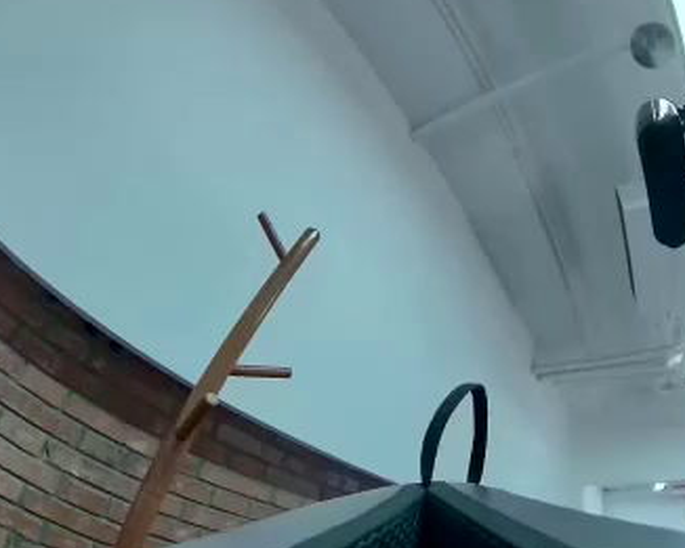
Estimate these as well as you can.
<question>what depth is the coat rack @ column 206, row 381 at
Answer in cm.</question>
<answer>41.3</answer>
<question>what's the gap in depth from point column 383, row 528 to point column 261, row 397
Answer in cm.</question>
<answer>74.5</answer>
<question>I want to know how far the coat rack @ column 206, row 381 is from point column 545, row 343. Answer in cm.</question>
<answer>314.2</answer>
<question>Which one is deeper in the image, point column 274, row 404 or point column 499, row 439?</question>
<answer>point column 499, row 439</answer>
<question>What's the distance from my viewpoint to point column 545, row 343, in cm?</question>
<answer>263.6</answer>
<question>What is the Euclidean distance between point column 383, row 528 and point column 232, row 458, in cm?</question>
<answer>92.5</answer>
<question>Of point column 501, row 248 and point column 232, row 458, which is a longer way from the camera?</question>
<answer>point column 501, row 248</answer>
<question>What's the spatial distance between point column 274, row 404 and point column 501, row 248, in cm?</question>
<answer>199.0</answer>
